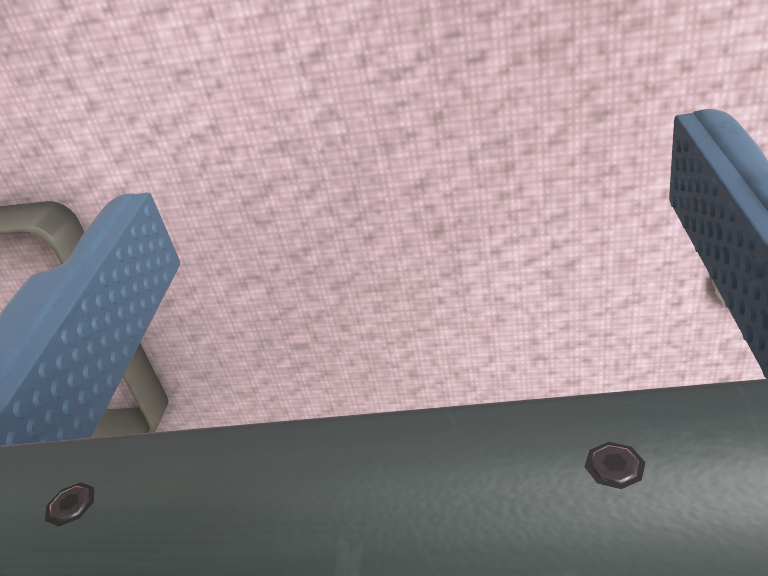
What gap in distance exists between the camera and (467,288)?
0.988 ft

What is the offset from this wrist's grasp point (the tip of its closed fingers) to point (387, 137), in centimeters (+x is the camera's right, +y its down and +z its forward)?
(-0.3, -3.7, 11.0)

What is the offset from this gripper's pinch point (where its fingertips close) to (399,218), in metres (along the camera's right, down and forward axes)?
(0.002, -0.008, 0.131)

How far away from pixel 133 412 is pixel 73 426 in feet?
0.876

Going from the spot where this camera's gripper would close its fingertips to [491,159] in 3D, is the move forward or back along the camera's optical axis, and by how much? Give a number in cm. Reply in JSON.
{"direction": "forward", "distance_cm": 11.1}

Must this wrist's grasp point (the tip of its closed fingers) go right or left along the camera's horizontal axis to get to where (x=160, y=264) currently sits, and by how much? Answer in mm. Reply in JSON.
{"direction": "left", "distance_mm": 54}

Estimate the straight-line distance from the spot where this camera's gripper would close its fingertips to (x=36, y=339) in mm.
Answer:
78

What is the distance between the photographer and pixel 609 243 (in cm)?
28.0

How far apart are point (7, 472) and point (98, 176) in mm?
236

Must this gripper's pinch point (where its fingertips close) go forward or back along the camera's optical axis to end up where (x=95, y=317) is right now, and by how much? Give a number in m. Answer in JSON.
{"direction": "back", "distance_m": 0.024}

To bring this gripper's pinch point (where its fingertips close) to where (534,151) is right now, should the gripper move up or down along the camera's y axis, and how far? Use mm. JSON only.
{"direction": "up", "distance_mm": 31}

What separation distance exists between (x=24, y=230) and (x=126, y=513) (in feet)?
0.823

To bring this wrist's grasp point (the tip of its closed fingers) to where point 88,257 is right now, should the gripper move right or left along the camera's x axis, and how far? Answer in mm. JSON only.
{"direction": "left", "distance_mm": 61}

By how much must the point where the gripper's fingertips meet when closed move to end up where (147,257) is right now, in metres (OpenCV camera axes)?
(-0.055, 0.014, -0.002)

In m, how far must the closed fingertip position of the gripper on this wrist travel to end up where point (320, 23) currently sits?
0.114

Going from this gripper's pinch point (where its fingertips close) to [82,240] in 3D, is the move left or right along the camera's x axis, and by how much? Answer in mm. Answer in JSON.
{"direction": "left", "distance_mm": 66}

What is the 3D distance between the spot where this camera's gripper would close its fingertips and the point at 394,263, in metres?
0.146

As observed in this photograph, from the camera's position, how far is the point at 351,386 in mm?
345

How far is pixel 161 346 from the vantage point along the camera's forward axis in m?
0.341

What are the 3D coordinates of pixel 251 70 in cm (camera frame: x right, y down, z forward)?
(-4.8, -7.9, 25.0)
